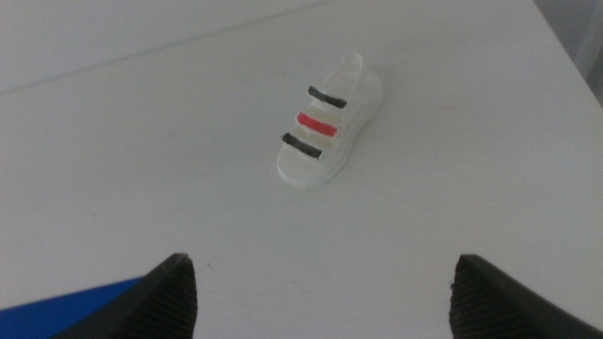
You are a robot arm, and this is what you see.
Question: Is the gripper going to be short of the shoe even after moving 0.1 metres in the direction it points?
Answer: Yes.

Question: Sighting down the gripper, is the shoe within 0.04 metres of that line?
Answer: Yes.

